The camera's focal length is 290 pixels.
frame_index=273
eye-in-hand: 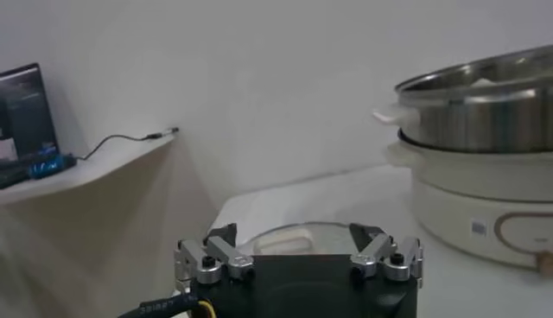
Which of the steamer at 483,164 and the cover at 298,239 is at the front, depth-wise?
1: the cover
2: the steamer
2
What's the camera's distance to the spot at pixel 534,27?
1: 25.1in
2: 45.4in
1
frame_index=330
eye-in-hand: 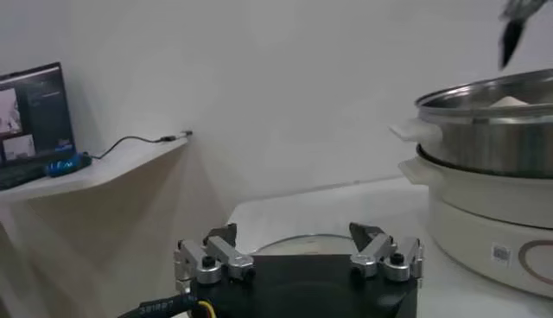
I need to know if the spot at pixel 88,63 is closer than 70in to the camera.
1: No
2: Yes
2
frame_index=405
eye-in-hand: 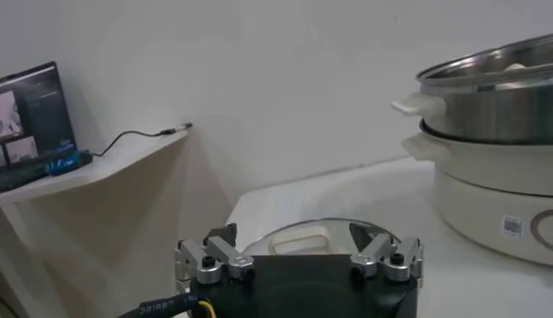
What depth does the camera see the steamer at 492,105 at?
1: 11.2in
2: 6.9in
1
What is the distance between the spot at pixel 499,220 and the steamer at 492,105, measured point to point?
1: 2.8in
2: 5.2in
2
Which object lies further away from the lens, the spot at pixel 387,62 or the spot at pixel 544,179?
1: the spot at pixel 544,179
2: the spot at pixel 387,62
2
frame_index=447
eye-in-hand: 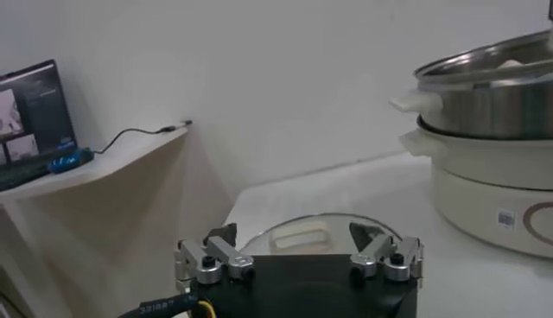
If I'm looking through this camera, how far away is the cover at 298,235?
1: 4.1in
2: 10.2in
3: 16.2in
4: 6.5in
3
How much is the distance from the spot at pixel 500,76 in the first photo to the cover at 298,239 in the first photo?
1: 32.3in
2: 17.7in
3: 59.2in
2
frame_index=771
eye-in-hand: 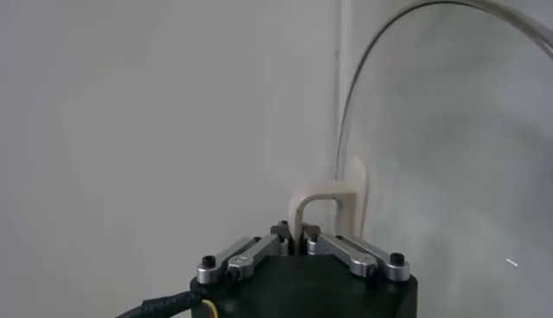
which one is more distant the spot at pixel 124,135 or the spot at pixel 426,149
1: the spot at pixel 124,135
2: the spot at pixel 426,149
1
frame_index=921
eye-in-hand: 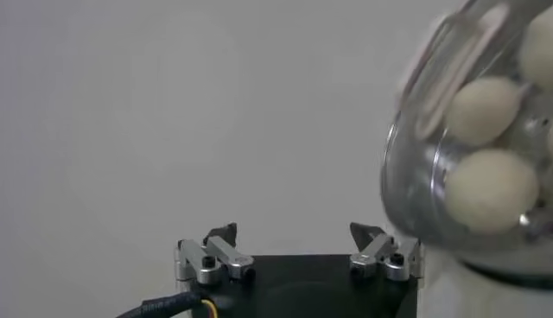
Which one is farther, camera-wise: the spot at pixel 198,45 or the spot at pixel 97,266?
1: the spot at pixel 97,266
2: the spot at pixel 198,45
1
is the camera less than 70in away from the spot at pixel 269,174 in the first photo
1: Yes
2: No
1
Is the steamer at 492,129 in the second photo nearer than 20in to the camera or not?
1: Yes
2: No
1
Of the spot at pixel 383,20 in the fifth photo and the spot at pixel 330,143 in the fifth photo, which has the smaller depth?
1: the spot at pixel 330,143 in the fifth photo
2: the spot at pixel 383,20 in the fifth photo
2
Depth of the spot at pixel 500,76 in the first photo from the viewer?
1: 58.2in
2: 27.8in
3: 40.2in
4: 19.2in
4
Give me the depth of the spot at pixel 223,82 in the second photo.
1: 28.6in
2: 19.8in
1
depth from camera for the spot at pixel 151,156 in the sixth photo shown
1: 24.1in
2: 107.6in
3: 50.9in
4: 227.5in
1
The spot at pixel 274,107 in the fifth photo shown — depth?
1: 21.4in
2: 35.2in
1
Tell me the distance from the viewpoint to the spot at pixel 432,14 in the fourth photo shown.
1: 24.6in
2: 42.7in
1
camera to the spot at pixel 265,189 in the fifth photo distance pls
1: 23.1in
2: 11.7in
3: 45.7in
1
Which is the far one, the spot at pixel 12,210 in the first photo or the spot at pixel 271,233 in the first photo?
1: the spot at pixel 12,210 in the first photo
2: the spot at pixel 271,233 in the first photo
1
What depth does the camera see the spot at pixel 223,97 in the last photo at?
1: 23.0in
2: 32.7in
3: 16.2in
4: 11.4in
1
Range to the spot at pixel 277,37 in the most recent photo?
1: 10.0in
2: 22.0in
2
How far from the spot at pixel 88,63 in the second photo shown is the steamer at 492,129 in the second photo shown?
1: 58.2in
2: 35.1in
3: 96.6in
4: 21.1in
2
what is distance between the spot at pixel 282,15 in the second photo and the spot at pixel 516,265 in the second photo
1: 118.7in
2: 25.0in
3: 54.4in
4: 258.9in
2
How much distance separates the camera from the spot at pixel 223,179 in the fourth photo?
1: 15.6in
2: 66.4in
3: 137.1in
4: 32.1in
4
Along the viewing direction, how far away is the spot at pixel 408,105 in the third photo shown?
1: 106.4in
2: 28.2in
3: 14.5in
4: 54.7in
3
